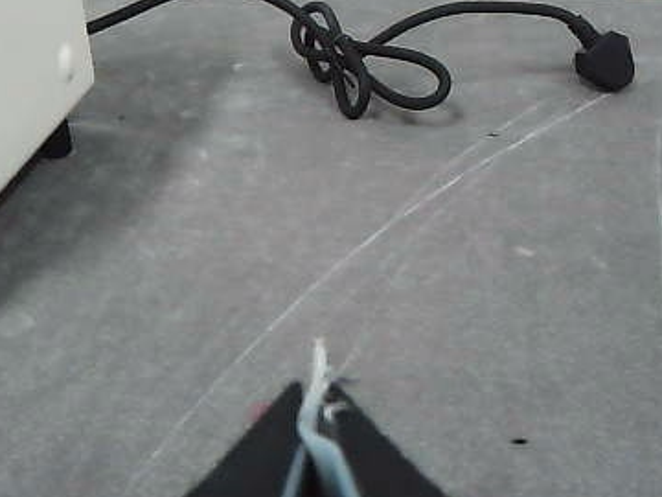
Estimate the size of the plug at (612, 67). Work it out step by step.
Physical span ≈ 3.4 cm
Edges: (593, 44), (627, 86)
Span in pixels = √((627 − 593)² + (86 − 44)²) = 54 px
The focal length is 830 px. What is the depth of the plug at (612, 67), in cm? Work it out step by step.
Depth = focal length × physical span / span in pixels = 830 × 3.4 / 54 = 52.3 cm
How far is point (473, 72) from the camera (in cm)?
56.5
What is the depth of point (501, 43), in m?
0.607
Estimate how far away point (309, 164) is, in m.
0.456
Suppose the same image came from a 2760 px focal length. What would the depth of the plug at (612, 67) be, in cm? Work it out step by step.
Depth = focal length × physical span / span in pixels = 2760 × 3.4 / 54 = 173.8 cm
